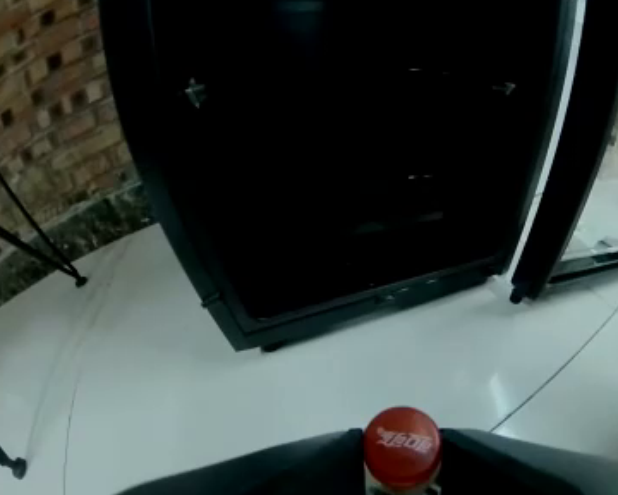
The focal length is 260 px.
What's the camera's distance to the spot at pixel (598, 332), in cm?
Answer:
18.9
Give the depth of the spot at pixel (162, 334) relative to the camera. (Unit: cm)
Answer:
38.9
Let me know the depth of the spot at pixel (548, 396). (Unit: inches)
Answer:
6.4
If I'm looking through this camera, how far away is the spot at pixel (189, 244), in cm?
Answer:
21.9
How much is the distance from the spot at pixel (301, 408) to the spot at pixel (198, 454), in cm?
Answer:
12.9
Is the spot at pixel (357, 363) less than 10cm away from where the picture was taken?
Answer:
no
